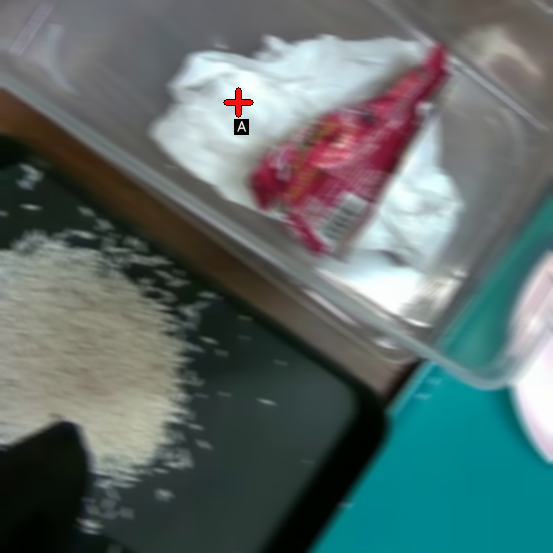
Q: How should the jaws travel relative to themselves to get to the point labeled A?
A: left: 2.5 inches; up: 0.6 inches; forward: 9.2 inches
